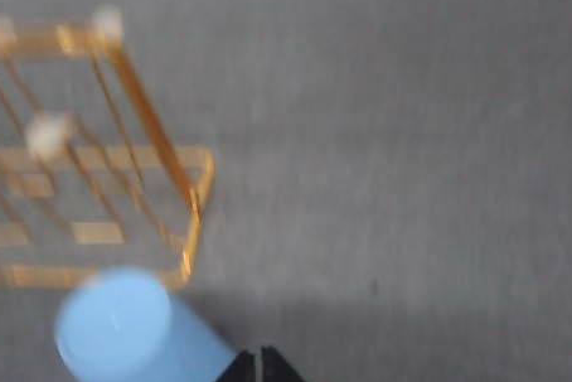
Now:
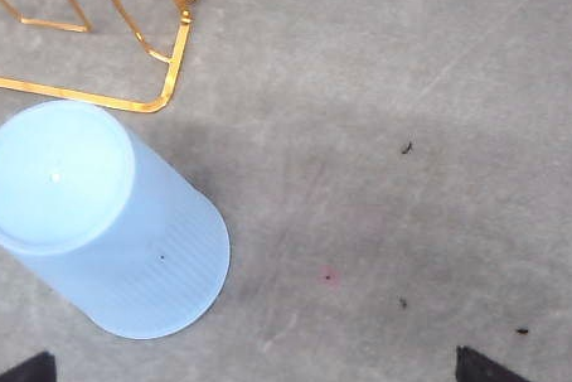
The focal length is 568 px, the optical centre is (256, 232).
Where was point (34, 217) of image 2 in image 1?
[102, 349]
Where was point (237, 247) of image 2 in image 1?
hidden
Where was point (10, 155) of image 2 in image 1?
[84, 311]
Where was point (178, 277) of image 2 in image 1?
out of view
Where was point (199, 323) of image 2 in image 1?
out of view
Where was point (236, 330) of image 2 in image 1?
out of view
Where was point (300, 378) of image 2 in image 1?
out of view
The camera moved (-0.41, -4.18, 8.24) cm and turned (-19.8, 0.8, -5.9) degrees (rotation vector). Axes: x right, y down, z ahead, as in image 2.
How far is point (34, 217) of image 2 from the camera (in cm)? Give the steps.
Match in image 1: (102, 349)
Lens distortion: small
Corrected for the turn = (102, 349) rotated by (19.8, -0.8, 5.9) degrees = (93, 134)
Parallax in y = 134 - 217 = -83 px
Pixels from centre = 134 - 232 = -98 px
Depth = (focal length * move down - pixels from centre * move ahead) / parallax = (568 * (-4.18) - (-98) * 8.24) / (-83) = (-2374.24 - (-807.52)) / (-83) = -1566.72 / (-83) = 18.9 cm
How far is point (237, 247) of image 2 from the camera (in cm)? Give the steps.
Match in image 1: hidden, so can't triangulate
Depth: about 28.8 cm
